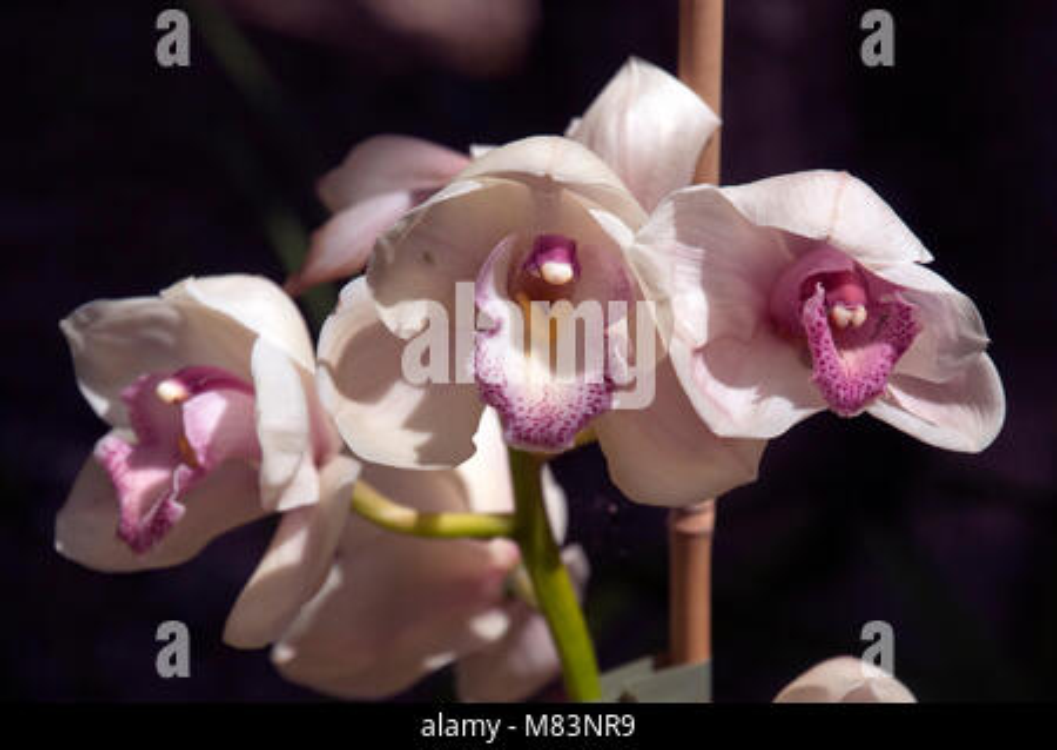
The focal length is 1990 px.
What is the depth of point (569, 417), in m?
0.35
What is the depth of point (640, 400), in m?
0.36
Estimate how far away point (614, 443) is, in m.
0.36
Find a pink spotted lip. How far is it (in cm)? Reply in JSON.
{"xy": [529, 356], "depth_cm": 35.7}
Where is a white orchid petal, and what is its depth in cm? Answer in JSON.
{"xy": [393, 612], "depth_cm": 44.6}
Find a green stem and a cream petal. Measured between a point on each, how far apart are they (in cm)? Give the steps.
Green stem: at (553, 581), depth ≈ 40.2 cm
Cream petal: at (487, 219), depth ≈ 36.9 cm
Offset across the image ≈ 7.2 cm
Depth offset = 40.2 − 36.9 = 3.3 cm
Straight-line distance = √(offset across the image² + depth offset²) = √(7.2² + 3.3²) = 7.9 cm
